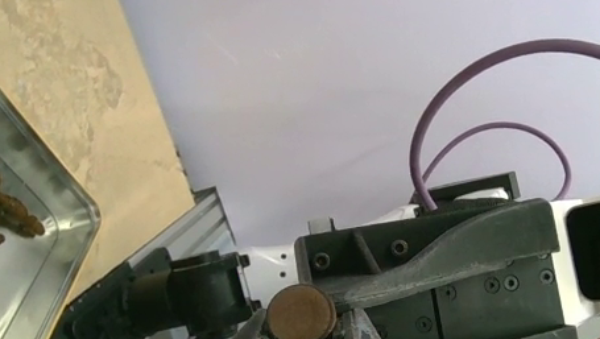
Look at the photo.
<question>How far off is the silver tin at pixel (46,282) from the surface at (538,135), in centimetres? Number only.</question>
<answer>62.2</answer>
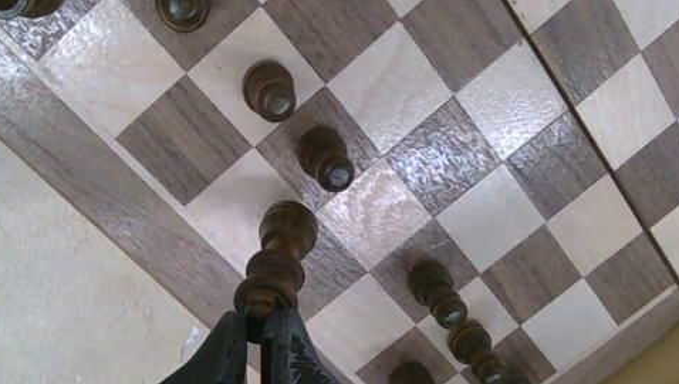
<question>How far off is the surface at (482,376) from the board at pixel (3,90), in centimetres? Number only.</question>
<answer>18.0</answer>
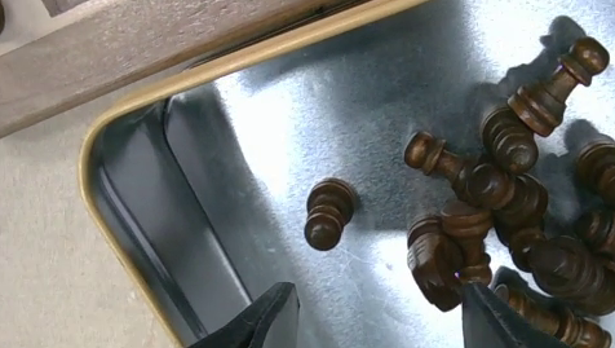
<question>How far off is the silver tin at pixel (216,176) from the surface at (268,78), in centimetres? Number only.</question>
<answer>3.7</answer>
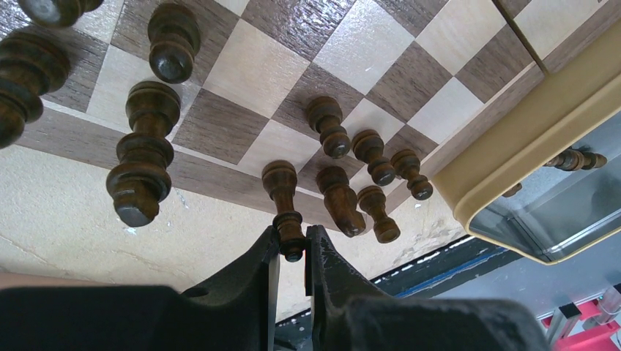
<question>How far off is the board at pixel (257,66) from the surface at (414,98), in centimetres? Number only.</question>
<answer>7.4</answer>
